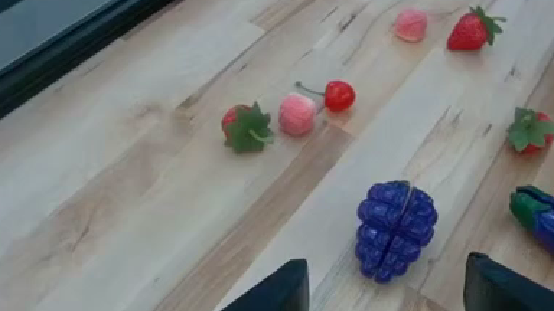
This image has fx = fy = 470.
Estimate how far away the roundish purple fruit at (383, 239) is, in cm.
29.0
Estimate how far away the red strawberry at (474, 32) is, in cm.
44.6
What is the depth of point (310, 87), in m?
0.390
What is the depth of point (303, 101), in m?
0.349
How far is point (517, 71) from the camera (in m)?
0.419
